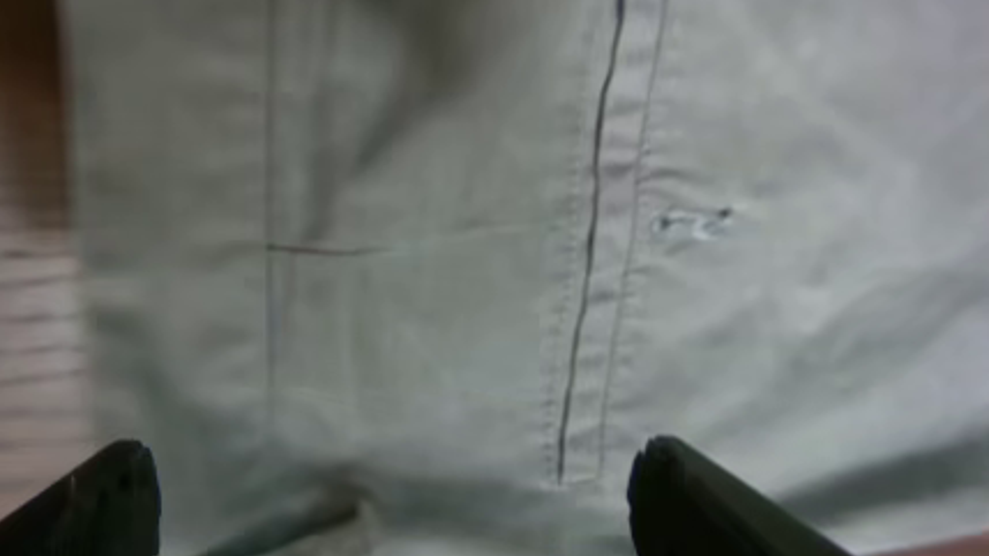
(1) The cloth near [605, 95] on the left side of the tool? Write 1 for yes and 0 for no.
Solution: 0
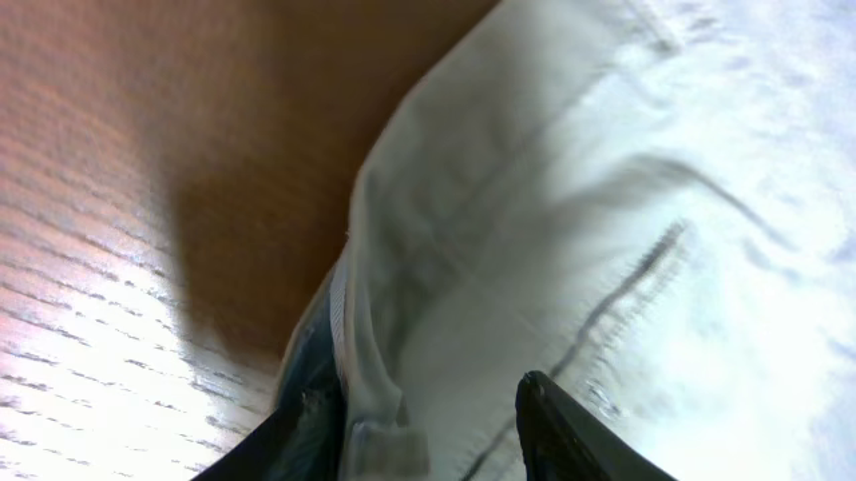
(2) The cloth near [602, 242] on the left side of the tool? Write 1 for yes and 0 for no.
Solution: 0
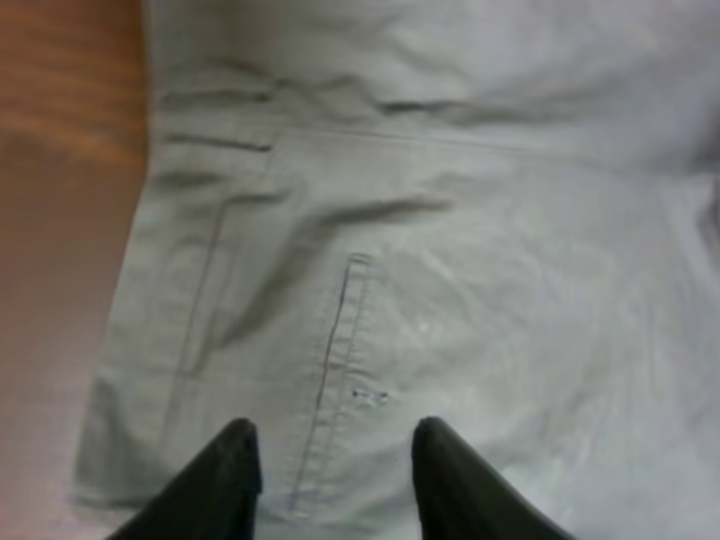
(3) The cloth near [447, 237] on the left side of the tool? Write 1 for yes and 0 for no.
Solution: 0
